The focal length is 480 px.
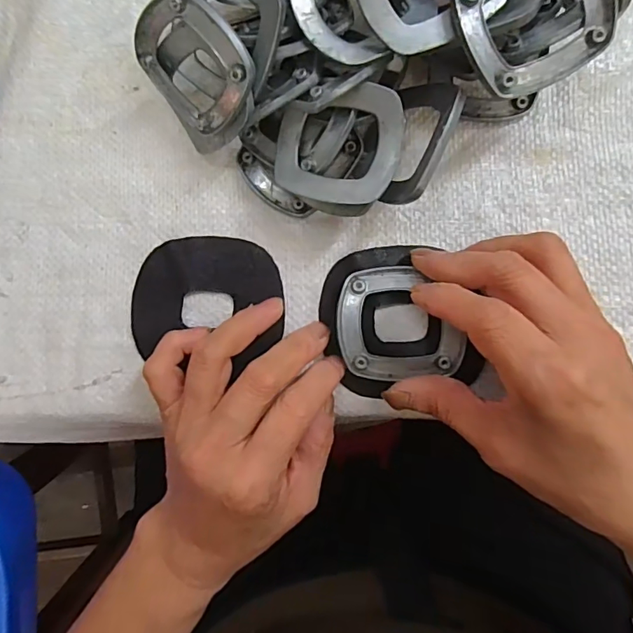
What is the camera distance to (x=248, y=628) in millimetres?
342

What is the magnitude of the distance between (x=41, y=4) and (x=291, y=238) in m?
0.198

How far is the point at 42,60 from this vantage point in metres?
0.246

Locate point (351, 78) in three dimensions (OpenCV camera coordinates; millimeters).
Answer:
(15, -109, 204)

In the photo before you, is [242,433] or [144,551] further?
[144,551]

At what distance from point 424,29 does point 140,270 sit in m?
0.186

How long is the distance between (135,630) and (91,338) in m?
0.140

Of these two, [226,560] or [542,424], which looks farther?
[226,560]

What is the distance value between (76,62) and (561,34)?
25.1cm

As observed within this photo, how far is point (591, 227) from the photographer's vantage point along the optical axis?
0.819ft

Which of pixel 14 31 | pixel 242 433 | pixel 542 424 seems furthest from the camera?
pixel 14 31

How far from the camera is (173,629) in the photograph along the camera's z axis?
0.254 meters

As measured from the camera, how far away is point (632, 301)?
0.825 ft

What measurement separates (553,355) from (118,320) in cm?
21.0

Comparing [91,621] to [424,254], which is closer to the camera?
[424,254]

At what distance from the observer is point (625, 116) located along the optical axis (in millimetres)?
243

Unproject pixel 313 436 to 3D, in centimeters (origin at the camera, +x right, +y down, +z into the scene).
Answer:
(-0.4, 5.4, 24.7)

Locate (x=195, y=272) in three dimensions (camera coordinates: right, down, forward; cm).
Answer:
(-6.7, -2.7, 25.6)

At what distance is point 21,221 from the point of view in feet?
0.858

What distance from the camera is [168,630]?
0.826ft

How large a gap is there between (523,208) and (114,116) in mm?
232

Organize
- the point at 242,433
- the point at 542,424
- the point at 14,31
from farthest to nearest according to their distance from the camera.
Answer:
the point at 14,31
the point at 242,433
the point at 542,424

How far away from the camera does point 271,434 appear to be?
0.716ft
